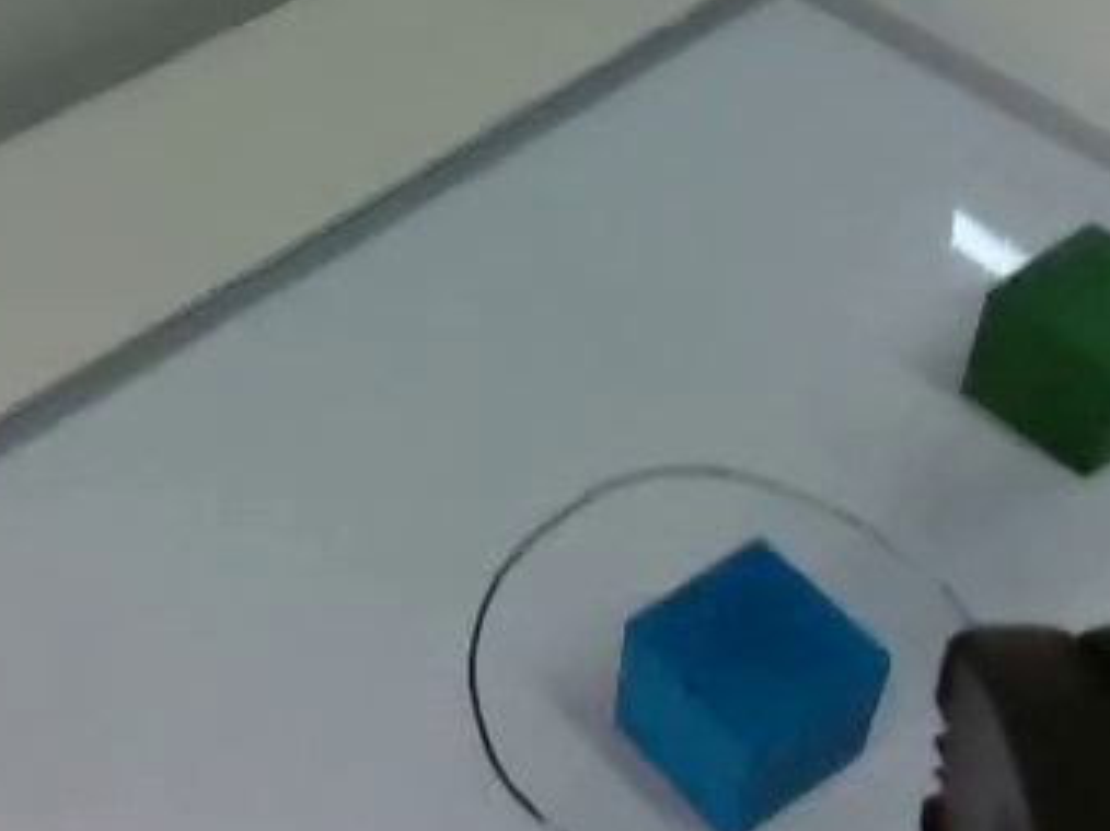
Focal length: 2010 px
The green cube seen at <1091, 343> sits 0.593 m from the camera.
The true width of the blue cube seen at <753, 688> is 0.066 m.
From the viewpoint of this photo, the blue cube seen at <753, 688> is 0.511 m away.
